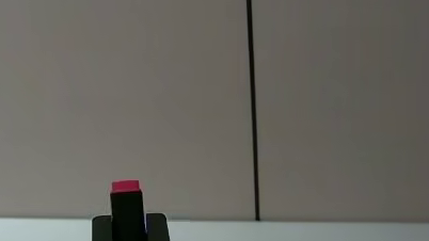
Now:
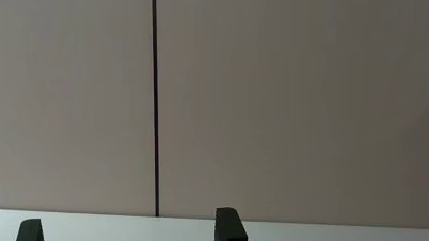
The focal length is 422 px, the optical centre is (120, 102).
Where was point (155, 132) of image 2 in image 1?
[249, 131]
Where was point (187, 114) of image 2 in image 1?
[290, 109]
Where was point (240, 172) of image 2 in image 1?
[358, 170]
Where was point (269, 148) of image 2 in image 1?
[399, 142]
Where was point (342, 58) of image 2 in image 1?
out of view
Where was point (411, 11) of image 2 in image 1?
out of view
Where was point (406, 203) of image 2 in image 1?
out of view
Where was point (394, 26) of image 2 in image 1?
out of view
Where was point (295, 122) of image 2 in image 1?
out of view
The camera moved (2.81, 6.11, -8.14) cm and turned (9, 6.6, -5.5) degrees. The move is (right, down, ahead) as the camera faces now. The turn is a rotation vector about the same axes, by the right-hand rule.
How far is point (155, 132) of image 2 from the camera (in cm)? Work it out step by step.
Same point in image 1: (249, 131)
Lens distortion: small
Without the rotation = (249, 131) rotated by (-9, -6.6, 5.5) degrees = (193, 207)
Parallax in y = 207 - 132 = 75 px
Pixels from centre = 207 - 102 = 105 px
Depth = (focal length * move down - pixels from centre * move ahead) / parallax = (422 * 6.11 - 105 * (-8.14)) / 75 = (2578.42 - (-854.7)) / 75 = 3433.12 / 75 = 45.8 cm
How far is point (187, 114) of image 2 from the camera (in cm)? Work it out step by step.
Same point in image 1: (290, 109)
Lens distortion: small
Without the rotation = (290, 109) rotated by (-9, -6.6, 5.5) degrees = (234, 188)
Parallax in y = 188 - 114 = 74 px
Pixels from centre = 188 - 102 = 86 px
Depth = (focal length * move down - pixels from centre * move ahead) / parallax = (422 * 6.11 - 86 * (-8.14)) / 74 = (2578.42 - (-700.04)) / 74 = 3278.46 / 74 = 44.3 cm
